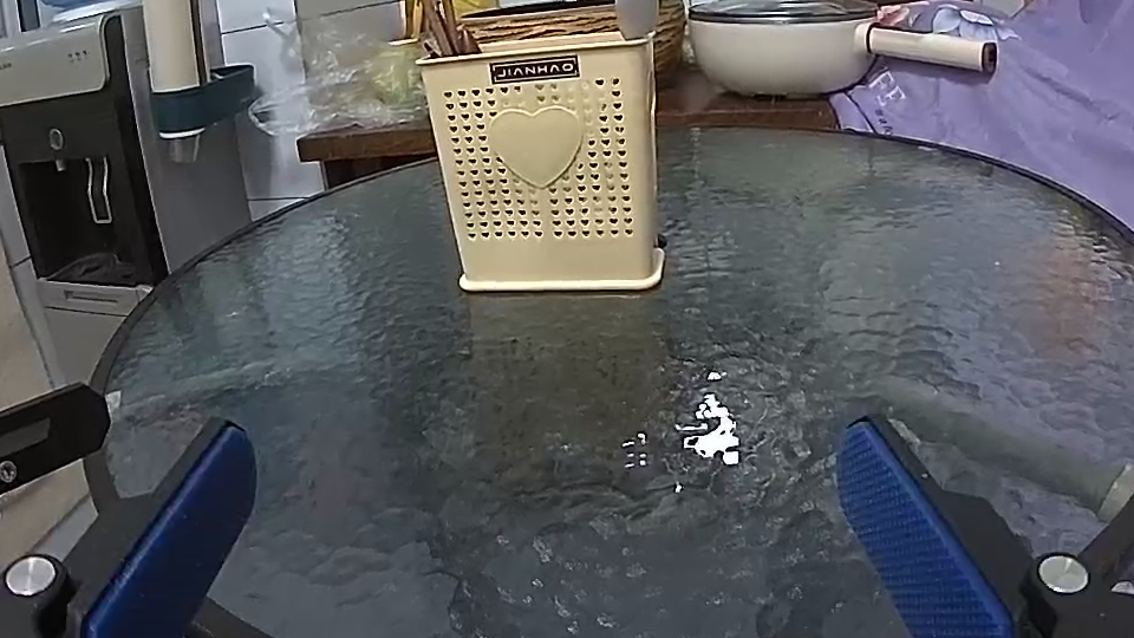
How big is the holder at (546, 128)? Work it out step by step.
Real size ≈ 16.0 cm
Opposite edges: (535, 40), (546, 289)
Size in the image = √((546 − 535)² + (289 − 40)²) = 249 px
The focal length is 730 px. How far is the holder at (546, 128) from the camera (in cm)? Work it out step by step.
Depth = focal length × real size ÷ size in the image = 730 × 16.0 ÷ 249 = 46.9 cm
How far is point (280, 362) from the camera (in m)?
0.419
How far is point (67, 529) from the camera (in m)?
1.053
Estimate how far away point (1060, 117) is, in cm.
69.3
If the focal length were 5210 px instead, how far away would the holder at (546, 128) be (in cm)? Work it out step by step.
Depth = focal length × real size ÷ size in the image = 5210 × 16.0 ÷ 249 = 334.8 cm
